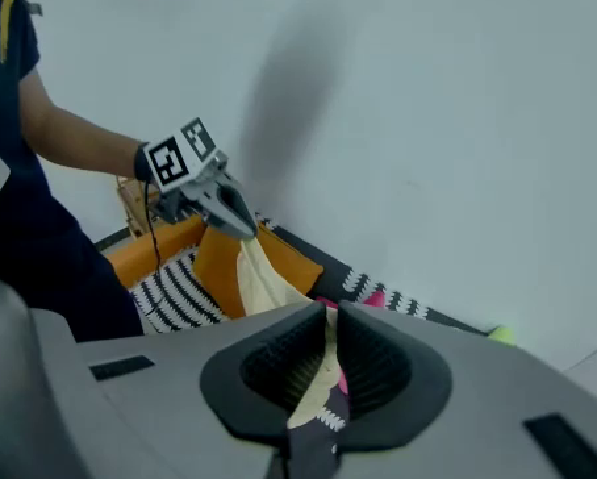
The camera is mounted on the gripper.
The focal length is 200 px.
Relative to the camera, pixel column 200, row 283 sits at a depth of 89.3 cm.
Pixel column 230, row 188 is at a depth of 30.8 cm.
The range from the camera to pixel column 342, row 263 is 73.6 cm.
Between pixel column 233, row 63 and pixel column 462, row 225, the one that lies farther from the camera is pixel column 233, row 63.
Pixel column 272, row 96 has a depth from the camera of 56.5 cm.
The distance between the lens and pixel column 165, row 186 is 24.4 cm.
